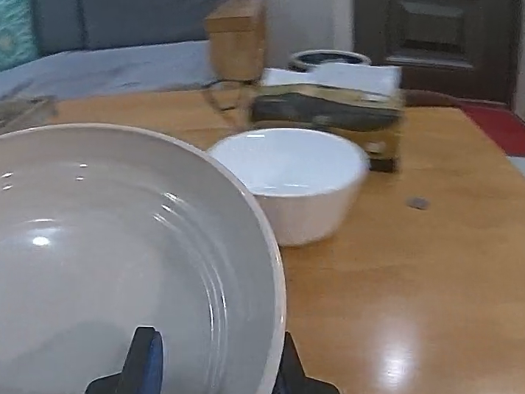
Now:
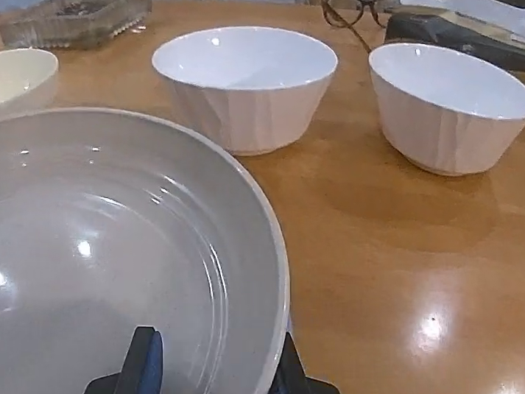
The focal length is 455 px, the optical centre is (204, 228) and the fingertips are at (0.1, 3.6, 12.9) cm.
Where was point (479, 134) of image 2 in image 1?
[299, 212]
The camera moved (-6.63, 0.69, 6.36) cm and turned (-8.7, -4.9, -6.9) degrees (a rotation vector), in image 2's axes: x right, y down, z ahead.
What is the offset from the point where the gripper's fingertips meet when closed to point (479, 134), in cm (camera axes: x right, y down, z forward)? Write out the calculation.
Same point in image 1: (299, 212)
Lens distortion: too large to triangulate
Depth: about 22.0 cm
Right of the camera: about 15.6 cm
Down from the camera: about -5.3 cm
From the fingertips = (right, down, depth) - fingertips = (15.6, -5.3, 22.0) - (0.1, 3.6, 12.9) = (15.5, -8.9, 9.1) cm
Between the fingers? no
